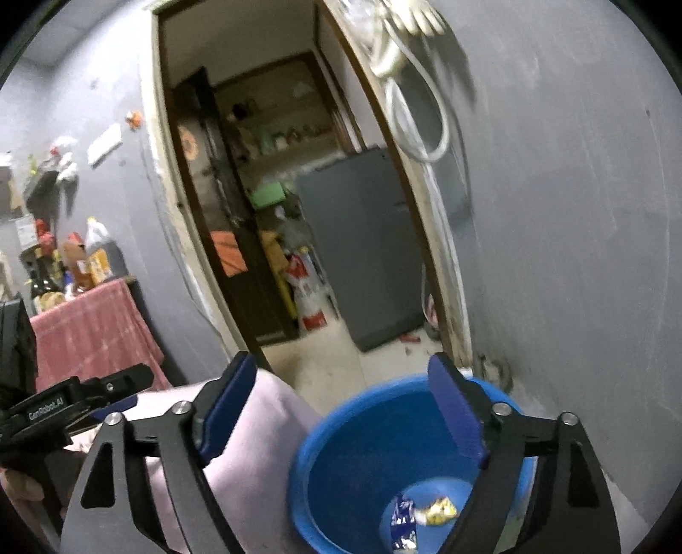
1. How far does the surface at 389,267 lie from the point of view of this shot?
About 112.2 cm.
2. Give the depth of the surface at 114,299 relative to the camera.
Around 53.5 cm.
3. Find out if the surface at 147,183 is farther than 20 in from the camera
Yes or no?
yes
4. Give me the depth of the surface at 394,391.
Looks like 33.9 cm.
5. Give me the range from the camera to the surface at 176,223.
It's roughly 65.9 cm from the lens.
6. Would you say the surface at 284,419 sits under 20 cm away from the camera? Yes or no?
no
